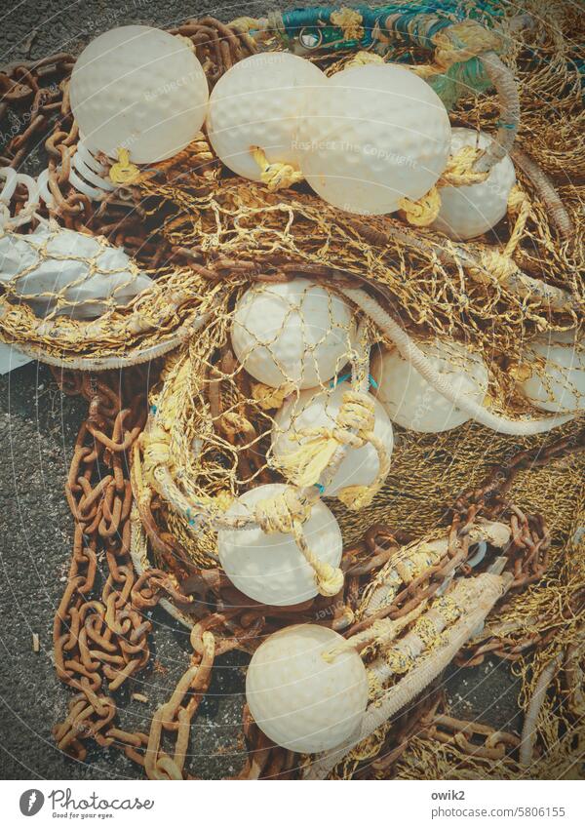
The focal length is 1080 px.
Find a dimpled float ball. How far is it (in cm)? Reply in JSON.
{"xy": [372, 139], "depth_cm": 145.5}
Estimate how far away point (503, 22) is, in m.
1.62
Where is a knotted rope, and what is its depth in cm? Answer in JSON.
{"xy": [330, 444], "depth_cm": 151.1}
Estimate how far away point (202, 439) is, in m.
1.62
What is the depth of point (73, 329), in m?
1.59
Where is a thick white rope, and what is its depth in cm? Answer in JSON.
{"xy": [442, 382], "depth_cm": 158.1}
